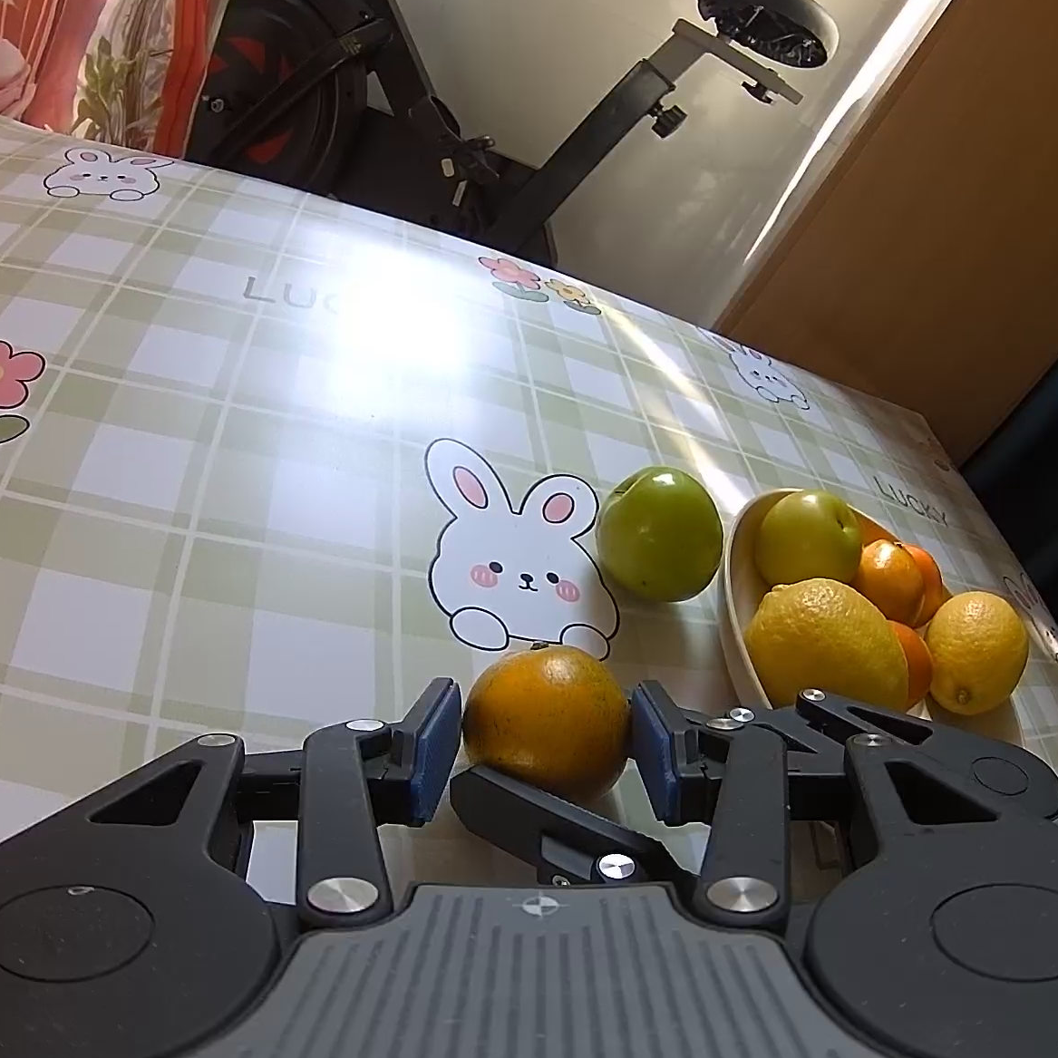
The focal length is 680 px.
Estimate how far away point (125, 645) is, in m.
0.148
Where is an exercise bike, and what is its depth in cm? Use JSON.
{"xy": [587, 133], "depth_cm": 83.2}
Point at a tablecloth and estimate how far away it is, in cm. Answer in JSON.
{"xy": [149, 513], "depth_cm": 17.5}
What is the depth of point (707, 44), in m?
0.712
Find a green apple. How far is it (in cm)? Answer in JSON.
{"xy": [661, 533], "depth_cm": 22.0}
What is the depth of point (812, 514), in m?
0.258
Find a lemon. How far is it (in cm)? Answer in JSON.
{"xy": [826, 645], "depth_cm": 19.8}
